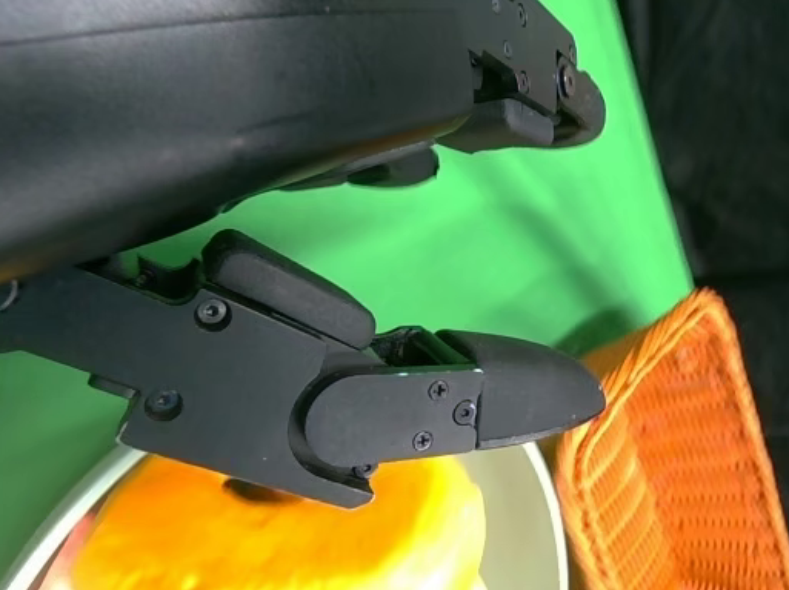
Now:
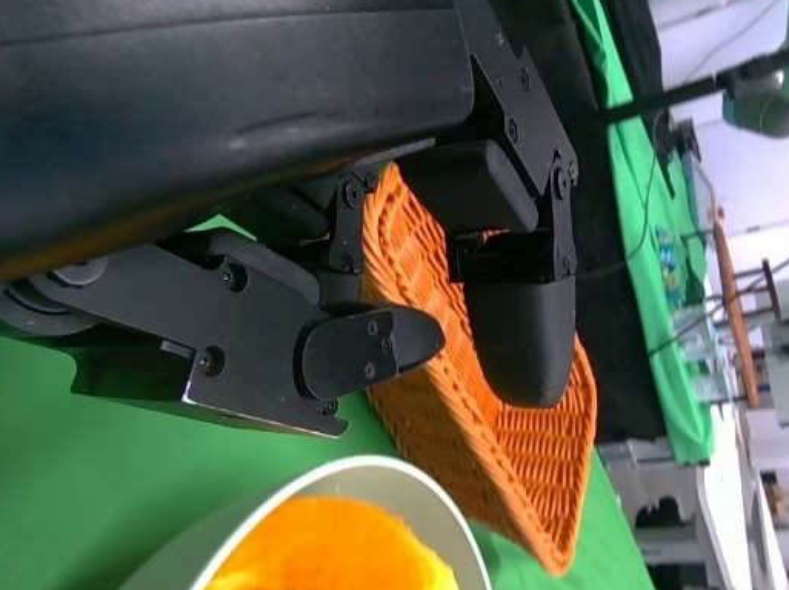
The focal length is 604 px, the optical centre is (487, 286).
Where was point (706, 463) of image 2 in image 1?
out of view
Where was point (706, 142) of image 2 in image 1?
out of view
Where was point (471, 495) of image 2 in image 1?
out of view
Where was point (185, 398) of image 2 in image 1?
on the gripper
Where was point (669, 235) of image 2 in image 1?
out of view
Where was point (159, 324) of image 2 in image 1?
on the gripper
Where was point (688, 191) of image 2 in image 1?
out of view
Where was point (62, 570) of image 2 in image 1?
out of view
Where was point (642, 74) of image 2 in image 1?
out of view
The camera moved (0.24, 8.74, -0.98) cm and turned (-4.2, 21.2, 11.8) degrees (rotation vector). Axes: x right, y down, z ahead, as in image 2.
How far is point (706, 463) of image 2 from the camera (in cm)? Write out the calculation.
Same point in image 1: out of view, so can't triangulate
Depth ≈ 110.3 cm
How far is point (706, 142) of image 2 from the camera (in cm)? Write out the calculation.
Same point in image 1: out of view, so can't triangulate
Depth ≈ 179.2 cm
